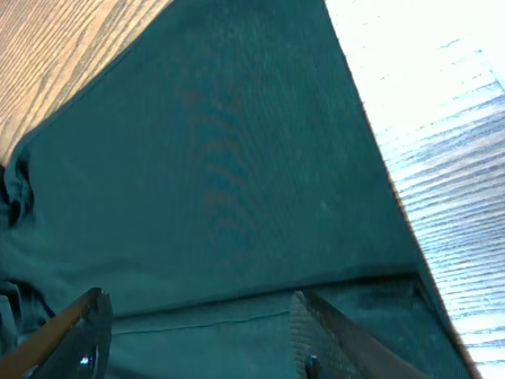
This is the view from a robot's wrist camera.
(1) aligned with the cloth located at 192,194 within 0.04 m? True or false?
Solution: false
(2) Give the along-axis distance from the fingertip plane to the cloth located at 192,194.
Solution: about 7.0 in
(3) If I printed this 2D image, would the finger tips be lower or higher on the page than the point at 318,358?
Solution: higher
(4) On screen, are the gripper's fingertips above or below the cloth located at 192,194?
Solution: below
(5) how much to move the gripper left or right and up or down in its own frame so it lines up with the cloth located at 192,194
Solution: left: 0.3 in, then down: 2.3 in
